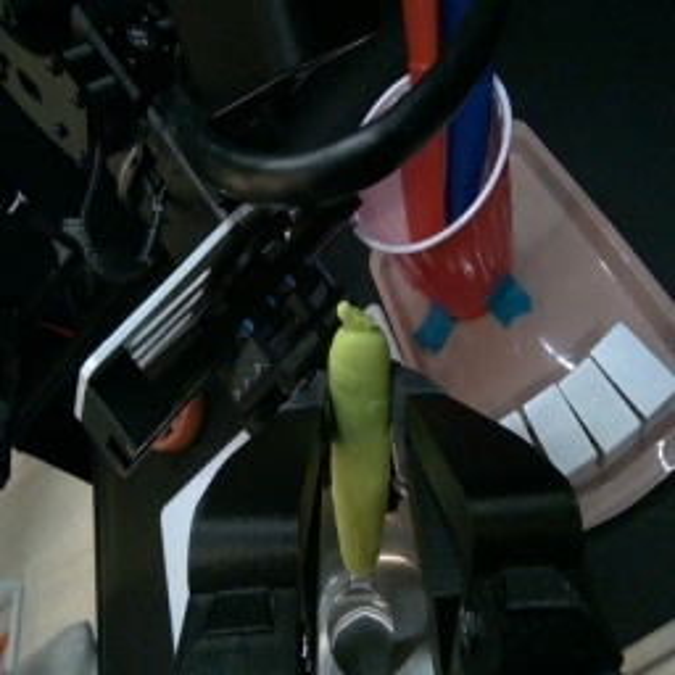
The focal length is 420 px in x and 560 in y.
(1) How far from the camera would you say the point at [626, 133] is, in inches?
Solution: 11.6in
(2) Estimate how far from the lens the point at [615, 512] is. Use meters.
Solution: 0.224m
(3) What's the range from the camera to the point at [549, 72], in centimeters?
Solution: 34.3cm
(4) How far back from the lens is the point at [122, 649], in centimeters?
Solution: 40.2cm
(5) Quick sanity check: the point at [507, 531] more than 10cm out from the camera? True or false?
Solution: false
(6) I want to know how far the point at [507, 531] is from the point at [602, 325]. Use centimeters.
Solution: 23.5cm
